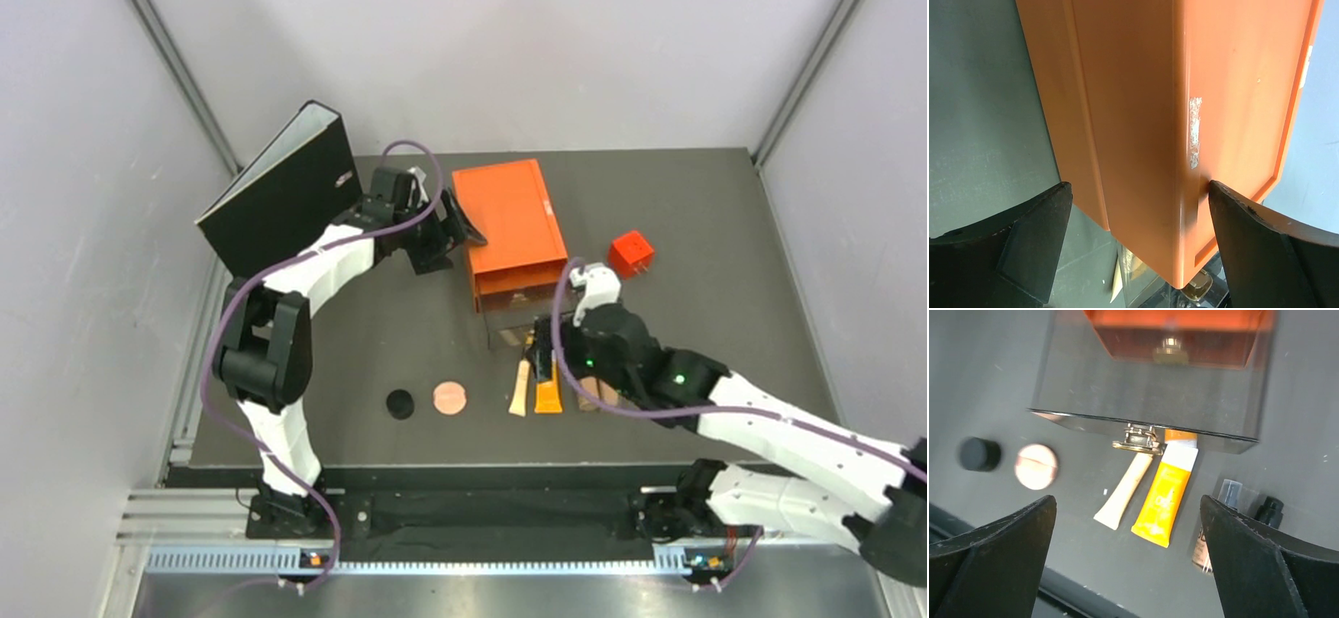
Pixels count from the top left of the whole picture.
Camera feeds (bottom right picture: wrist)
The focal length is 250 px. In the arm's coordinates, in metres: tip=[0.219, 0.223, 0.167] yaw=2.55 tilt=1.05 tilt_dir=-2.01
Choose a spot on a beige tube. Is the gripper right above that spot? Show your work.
Beige tube: at (1128, 489)
Where the gripper would land: (1160, 503)
Offset right in the image: about -0.038 m
Offset up in the image: about 0.015 m
Image right, in the arm's axes = (cos(yaw), sin(yaw)) = (cos(2.55), sin(2.55)) = (-0.830, 0.558)
Image up, in the arm's axes = (-sin(yaw), cos(yaw)) = (-0.558, -0.830)
Move = offset right * image right + offset up * image up = -0.038 * (-0.830, 0.558) + 0.015 * (-0.558, -0.830) = (0.023, -0.034) m
New position = tip + move = (0.219, 0.223) + (0.023, -0.034) = (0.242, 0.189) m
Length of the move = sqrt(0.023^2 + (-0.034)^2) = 0.041 m
Lined up (within 0.02 m)? 0.041 >= 0.02, so no
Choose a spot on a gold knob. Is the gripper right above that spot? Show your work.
Gold knob: at (1137, 438)
Where the gripper would land: (1160, 503)
Offset right in the image: about -0.004 m
Offset up in the image: about 0.048 m
Image right, in the arm's axes = (cos(yaw), sin(yaw)) = (cos(2.55), sin(2.55)) = (-0.830, 0.558)
Image up, in the arm's axes = (-sin(yaw), cos(yaw)) = (-0.558, -0.830)
Move = offset right * image right + offset up * image up = -0.004 * (-0.830, 0.558) + 0.048 * (-0.558, -0.830) = (-0.023, -0.042) m
New position = tip + move = (0.219, 0.223) + (-0.023, -0.042) = (0.196, 0.181) m
Length of the move = sqrt((-0.023)^2 + (-0.042)^2) = 0.048 m
Lined up (within 0.02 m)? 0.048 >= 0.02, so no
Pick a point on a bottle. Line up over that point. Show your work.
Bottle: at (1201, 555)
Where the gripper would land: (1160, 503)
Offset right in the image: about 0.042 m
Offset up in the image: about -0.052 m
Image right, in the arm's axes = (cos(yaw), sin(yaw)) = (cos(2.55), sin(2.55)) = (-0.830, 0.558)
Image up, in the arm's axes = (-sin(yaw), cos(yaw)) = (-0.558, -0.830)
Move = offset right * image right + offset up * image up = 0.042 * (-0.830, 0.558) + (-0.052) * (-0.558, -0.830) = (-0.006, 0.067) m
New position = tip + move = (0.219, 0.223) + (-0.006, 0.067) = (0.213, 0.290) m
Length of the move = sqrt((-0.006)^2 + 0.067^2) = 0.067 m
Lined up before moving (within 0.02 m)? 0.067 >= 0.02, so no
